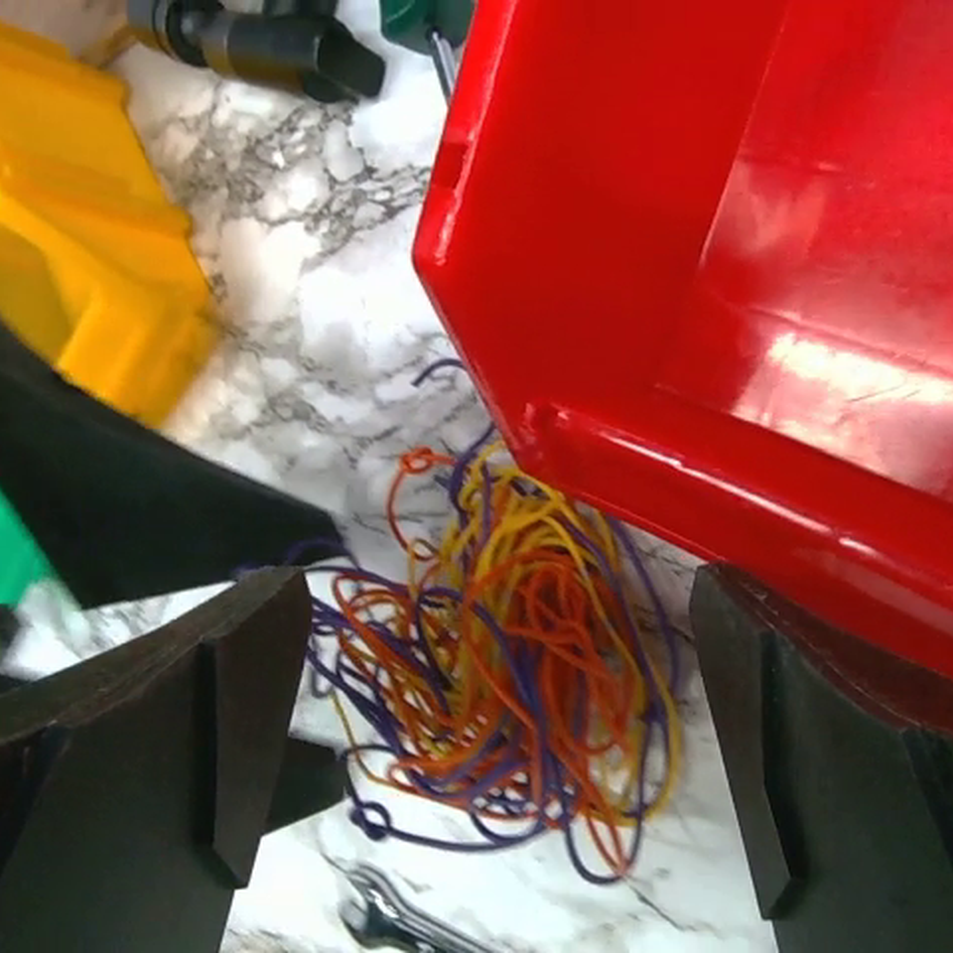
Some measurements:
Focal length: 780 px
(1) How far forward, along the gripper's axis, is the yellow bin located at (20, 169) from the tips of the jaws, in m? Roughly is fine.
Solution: 0.17 m.
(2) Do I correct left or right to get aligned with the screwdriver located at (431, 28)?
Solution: Left.
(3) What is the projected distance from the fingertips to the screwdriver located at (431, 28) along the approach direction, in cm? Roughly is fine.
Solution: 16 cm.
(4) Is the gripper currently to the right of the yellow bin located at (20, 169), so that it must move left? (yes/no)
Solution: Yes.
